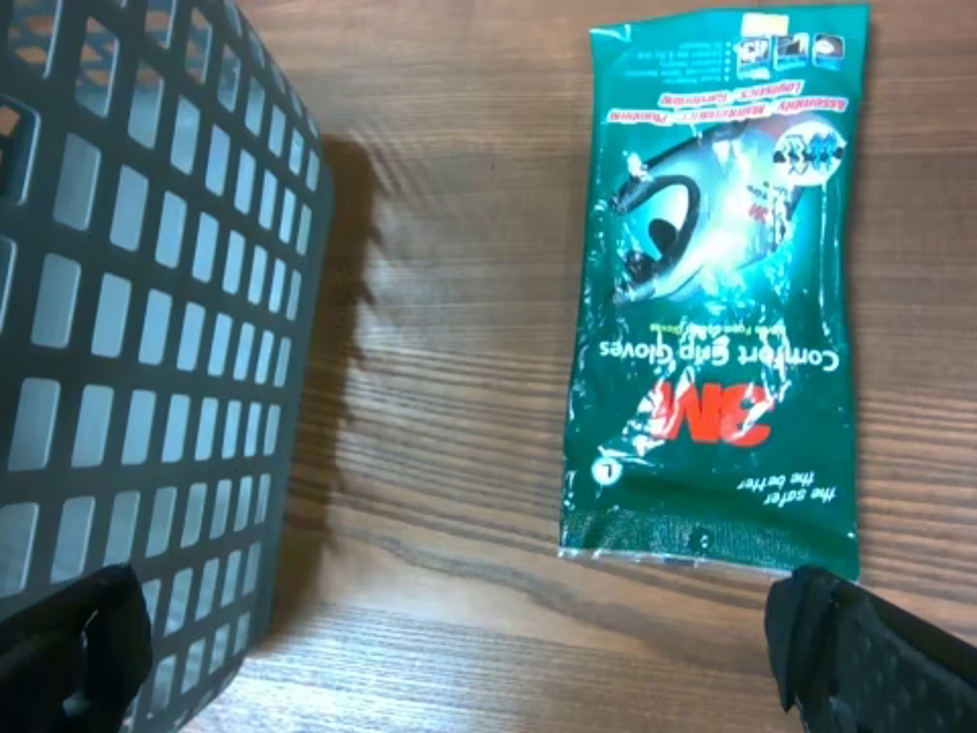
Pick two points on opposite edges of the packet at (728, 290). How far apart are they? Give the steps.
Actual size ≈ 12.6 cm
Edge pixels: (583, 288), (843, 292)
Apparent size = √((843 − 583)² + (292 − 288)²) = 260 px
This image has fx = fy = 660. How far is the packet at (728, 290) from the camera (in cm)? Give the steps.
Distance from the camera = focal length × actual size / apparent size = 660 × 12.6 / 260 = 32.0 cm
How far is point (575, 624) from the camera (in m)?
0.351
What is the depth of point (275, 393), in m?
0.350
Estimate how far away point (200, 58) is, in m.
0.251
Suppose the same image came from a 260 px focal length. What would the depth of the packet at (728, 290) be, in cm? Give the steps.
Distance from the camera = focal length × actual size / apparent size = 260 × 12.6 / 260 = 12.6 cm
